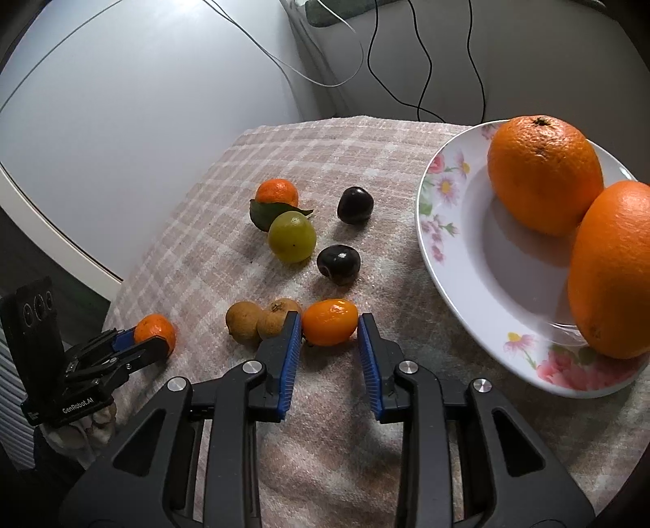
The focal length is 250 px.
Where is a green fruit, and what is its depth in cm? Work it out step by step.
Location: (292, 235)
Opposite edges: (278, 215), (304, 259)
Apparent size = √((304 − 278)² + (259 − 215)²) = 51 px
Real size ≈ 3.4 cm
Depth = focal length × real size / apparent size = 250 × 3.4 / 51 = 16.7 cm
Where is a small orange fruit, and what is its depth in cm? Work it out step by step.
Location: (330, 321)
Opposite edges: (330, 299), (330, 345)
Apparent size = 345 − 299 = 46 px
Real size ≈ 2.3 cm
Depth = focal length × real size / apparent size = 250 × 2.3 / 46 = 12.5 cm
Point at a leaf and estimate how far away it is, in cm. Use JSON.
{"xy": [263, 213], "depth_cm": 18.6}
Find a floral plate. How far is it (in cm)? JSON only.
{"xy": [499, 273], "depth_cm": 11.0}
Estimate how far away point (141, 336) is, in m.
0.156
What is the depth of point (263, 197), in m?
0.189
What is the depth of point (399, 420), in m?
0.065
